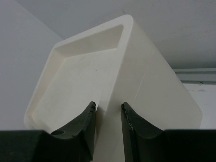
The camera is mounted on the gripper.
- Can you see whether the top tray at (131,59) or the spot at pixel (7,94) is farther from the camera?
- the spot at pixel (7,94)
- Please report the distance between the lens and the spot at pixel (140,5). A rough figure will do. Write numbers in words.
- thirty-two centimetres
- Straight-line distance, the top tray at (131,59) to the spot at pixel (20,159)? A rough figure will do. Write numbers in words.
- twelve centimetres
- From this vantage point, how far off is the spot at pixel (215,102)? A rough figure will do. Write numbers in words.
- thirty centimetres
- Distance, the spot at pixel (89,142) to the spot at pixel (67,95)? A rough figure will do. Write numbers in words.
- nineteen centimetres
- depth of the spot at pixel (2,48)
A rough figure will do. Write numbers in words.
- fifty-one centimetres
